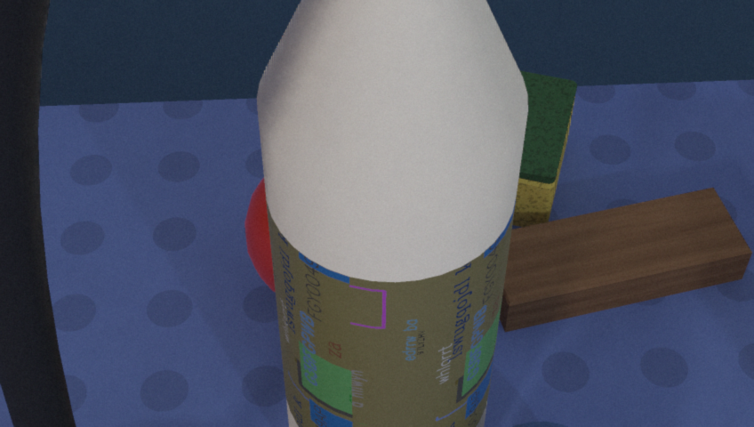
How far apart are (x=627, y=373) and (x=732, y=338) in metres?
0.05

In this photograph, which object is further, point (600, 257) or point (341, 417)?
point (600, 257)

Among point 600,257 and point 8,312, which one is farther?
point 600,257

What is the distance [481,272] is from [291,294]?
6.0 centimetres

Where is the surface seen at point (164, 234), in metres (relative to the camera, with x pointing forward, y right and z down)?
(0.547, -0.096, 0.009)

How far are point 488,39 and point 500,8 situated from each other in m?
0.68

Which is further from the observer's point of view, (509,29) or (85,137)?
(509,29)

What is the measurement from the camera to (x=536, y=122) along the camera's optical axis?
540mm

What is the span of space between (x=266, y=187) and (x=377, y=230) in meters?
0.04

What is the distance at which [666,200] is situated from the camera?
53.4 cm

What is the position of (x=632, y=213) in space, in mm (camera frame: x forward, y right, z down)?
(529, 112, 0)

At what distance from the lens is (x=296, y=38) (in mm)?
315

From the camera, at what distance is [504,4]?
0.98m

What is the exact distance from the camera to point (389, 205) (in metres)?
0.32

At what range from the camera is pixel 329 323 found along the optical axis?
367 mm

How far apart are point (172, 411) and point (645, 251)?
209 millimetres

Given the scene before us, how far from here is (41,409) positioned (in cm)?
28.9

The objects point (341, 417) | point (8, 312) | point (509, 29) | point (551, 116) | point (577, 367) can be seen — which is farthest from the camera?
point (509, 29)

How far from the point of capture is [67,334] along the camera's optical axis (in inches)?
20.17

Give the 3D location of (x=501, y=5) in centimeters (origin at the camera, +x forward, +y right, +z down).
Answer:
(97.8, 10.0, -16.7)

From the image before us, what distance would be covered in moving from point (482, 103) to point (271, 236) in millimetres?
89

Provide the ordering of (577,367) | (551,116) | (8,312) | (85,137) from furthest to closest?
(85,137), (551,116), (577,367), (8,312)

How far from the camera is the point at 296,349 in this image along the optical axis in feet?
1.30
